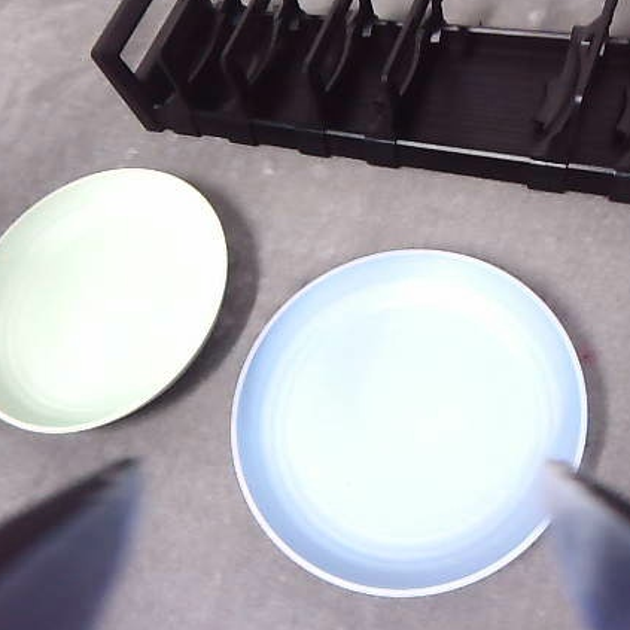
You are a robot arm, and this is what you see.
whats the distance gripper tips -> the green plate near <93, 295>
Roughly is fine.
41 cm.
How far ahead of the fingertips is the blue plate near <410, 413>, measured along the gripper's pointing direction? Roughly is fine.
24 cm.
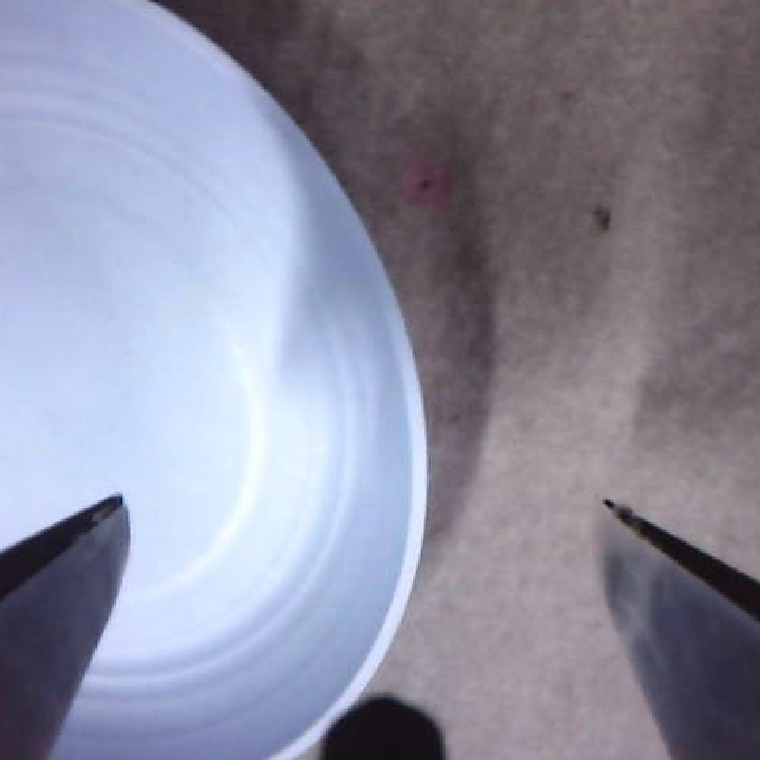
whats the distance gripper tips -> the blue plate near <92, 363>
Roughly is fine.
10 cm.
